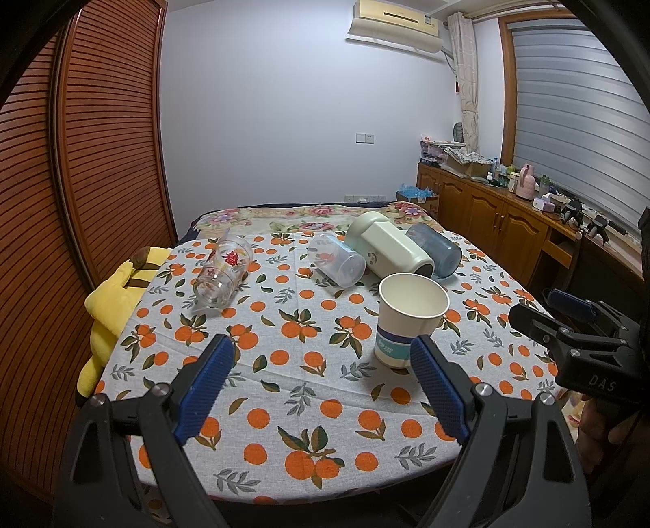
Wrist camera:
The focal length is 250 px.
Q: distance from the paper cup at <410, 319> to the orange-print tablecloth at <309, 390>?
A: Roughly 117 millimetres
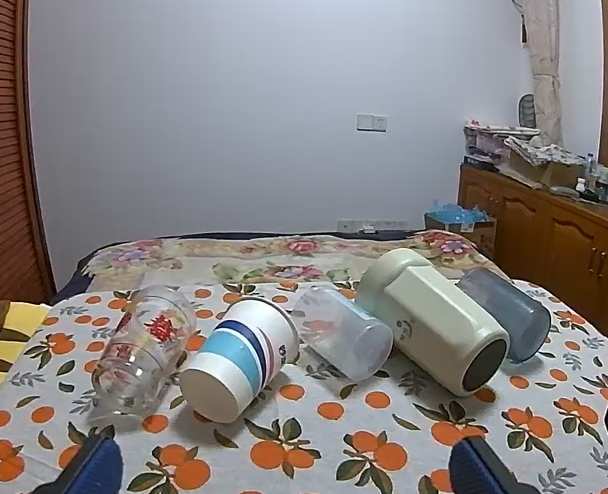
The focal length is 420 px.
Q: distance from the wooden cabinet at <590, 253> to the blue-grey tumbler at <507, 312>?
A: Roughly 1425 millimetres
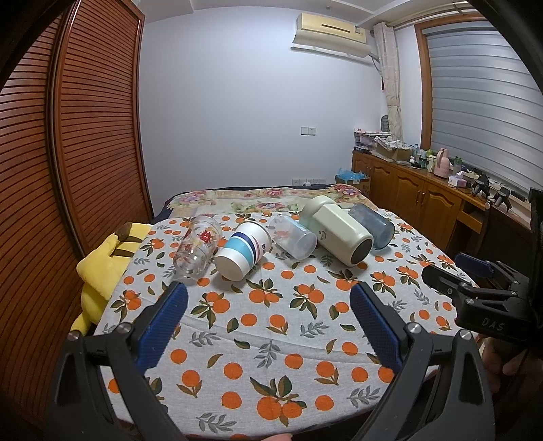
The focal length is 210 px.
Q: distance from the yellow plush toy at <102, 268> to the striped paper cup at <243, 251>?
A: Roughly 411 millimetres
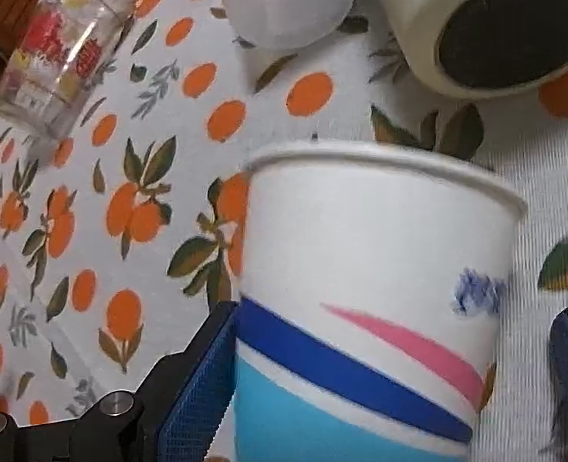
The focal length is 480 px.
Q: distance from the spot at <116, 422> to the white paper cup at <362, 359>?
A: Roughly 49 millimetres
